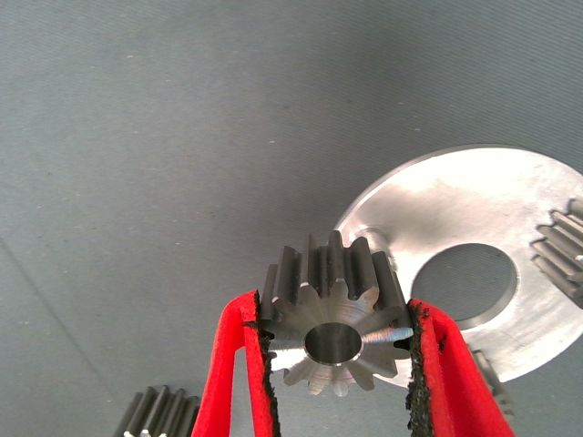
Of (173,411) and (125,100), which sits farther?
(173,411)

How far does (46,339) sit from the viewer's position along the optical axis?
209 mm

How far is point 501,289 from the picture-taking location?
0.184 m

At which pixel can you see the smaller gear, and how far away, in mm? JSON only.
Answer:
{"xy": [332, 314], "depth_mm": 86}

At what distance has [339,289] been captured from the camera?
3.29 inches

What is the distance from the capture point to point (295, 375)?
3.80 inches

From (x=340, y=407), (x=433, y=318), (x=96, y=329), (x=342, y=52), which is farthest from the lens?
(x=340, y=407)

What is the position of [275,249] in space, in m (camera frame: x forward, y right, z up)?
(0.178, -0.011, -0.013)

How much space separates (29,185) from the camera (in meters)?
0.169

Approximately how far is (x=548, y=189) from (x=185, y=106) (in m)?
0.160

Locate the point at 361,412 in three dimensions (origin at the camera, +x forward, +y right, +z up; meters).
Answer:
(0.228, 0.041, -0.122)

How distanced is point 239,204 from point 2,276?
0.140 metres

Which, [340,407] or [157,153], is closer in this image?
[157,153]

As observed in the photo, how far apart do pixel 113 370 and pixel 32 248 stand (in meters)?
0.088

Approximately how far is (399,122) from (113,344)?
199 mm

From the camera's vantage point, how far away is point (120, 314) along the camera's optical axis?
19.8 centimetres

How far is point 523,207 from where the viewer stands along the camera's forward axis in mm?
155

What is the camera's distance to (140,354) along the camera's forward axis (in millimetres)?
211
